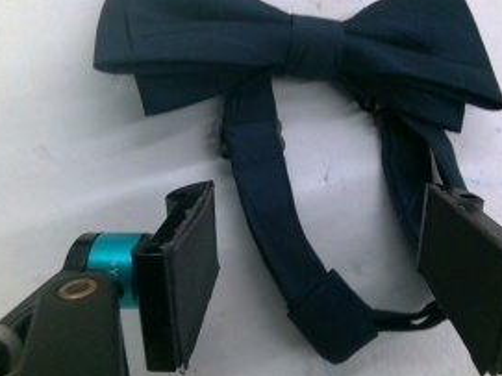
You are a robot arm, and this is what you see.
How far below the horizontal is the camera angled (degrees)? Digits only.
79
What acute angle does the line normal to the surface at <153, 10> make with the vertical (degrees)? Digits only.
19
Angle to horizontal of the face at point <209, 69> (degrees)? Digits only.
85
